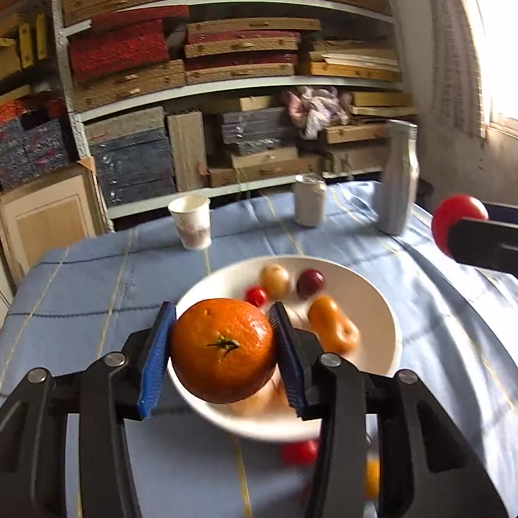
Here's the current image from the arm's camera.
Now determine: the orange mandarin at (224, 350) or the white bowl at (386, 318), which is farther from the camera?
the white bowl

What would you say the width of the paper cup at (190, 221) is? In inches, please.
2.5 in

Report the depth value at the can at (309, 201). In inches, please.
18.6 in

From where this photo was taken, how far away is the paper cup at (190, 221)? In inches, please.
17.9 in

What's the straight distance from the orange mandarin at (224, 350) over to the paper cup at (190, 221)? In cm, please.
37.7 cm

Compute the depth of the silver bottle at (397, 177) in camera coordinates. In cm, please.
38.7 cm

